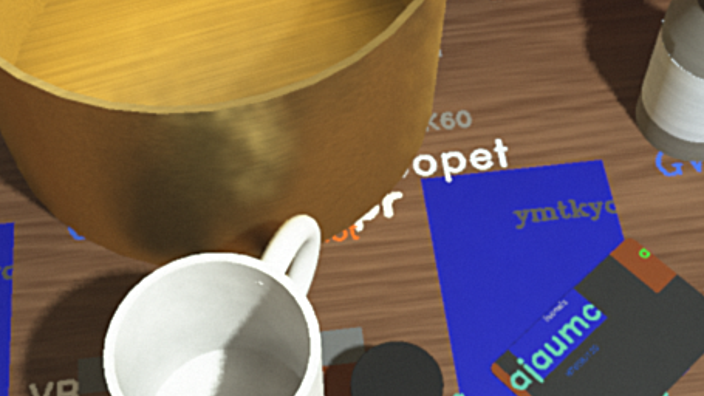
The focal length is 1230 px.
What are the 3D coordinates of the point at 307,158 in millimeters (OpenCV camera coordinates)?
(-16, -14, 450)

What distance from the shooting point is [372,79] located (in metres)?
0.435

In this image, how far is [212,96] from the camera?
546 millimetres

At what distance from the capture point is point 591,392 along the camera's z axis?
476mm

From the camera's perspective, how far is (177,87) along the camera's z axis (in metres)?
0.549

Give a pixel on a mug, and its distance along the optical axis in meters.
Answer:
[225, 378], 0.476 meters

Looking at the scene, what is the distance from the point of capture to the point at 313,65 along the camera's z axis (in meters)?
0.555

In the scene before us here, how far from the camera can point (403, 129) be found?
1.613 ft

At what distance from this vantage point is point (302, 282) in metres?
0.472

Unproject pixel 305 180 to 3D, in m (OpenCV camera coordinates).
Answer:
(-0.017, -0.007, 0.463)

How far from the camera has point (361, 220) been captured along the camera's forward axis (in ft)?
1.697
